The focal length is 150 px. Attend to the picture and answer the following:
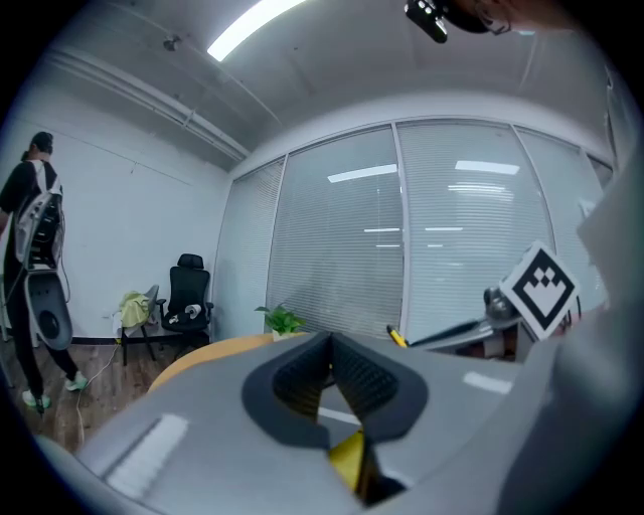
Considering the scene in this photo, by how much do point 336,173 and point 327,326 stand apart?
3.839 ft

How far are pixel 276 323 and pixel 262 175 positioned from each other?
1677mm

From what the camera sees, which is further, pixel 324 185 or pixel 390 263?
pixel 324 185

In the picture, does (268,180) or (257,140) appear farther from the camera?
(257,140)

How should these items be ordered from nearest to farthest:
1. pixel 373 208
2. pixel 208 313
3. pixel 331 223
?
pixel 373 208 → pixel 331 223 → pixel 208 313

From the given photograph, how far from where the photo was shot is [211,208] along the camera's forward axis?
1.881 m

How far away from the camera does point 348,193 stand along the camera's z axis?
1.067 meters

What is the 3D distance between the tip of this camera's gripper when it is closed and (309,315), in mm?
1025

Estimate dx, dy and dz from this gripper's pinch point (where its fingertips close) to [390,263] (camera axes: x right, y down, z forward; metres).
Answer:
(0.392, -0.007, 0.755)

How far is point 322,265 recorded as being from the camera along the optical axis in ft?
3.510

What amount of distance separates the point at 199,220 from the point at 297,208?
1.588m

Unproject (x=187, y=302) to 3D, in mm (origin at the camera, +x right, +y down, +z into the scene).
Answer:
(-1683, 581, 1454)

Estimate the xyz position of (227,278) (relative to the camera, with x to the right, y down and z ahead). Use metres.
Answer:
(-1.128, 0.268, 1.597)

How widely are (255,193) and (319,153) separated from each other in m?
0.863

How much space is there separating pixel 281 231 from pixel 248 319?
0.920 m

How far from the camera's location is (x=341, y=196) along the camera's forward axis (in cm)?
108.9

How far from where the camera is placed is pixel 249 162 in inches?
72.21

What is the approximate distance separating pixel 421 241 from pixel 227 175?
276.7 cm

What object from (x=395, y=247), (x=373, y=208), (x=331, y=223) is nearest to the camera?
(x=395, y=247)

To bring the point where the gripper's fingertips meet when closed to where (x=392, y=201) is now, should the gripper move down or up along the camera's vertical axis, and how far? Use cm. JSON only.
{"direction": "up", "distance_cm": 40.5}

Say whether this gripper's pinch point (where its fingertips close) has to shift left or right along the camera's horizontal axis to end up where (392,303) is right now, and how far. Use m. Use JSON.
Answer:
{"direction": "right", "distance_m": 0.393}

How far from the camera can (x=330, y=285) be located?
3.341ft

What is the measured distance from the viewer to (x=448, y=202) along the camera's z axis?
756mm

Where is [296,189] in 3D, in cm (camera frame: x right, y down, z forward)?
(-25.3, -60.2, 130.8)

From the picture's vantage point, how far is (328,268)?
104.7 cm

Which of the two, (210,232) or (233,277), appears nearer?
(233,277)

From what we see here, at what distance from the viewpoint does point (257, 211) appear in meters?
1.516
